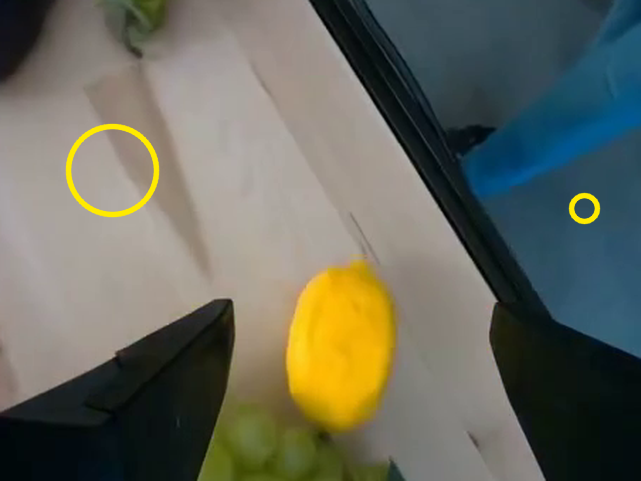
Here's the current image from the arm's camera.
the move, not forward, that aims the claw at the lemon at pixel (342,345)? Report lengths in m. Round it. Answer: left 0.01 m, down 0.04 m
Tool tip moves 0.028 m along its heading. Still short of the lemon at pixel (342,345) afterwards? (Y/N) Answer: Y
